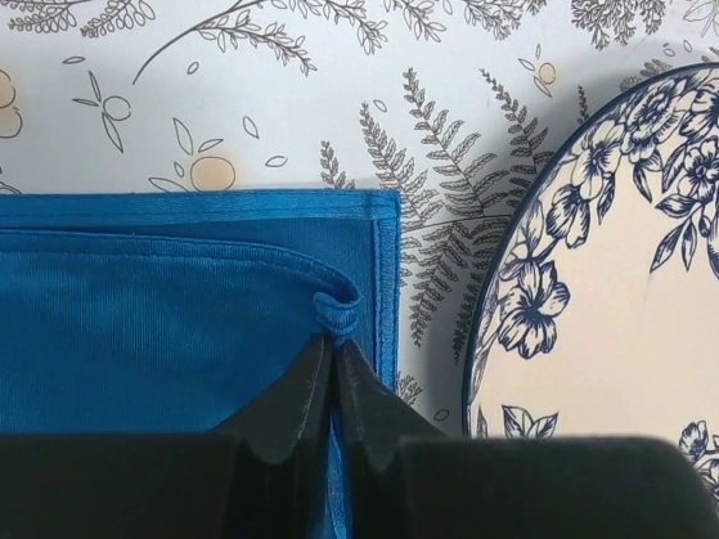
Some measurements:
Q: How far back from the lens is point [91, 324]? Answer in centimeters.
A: Approximately 13.7cm
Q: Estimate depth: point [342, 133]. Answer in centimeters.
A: Approximately 16.0cm
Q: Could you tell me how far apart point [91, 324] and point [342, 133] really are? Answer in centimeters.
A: Approximately 9.3cm
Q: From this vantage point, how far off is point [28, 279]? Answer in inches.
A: Approximately 5.1in
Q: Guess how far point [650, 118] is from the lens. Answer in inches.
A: Approximately 7.3in
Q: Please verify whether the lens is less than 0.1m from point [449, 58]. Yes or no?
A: No
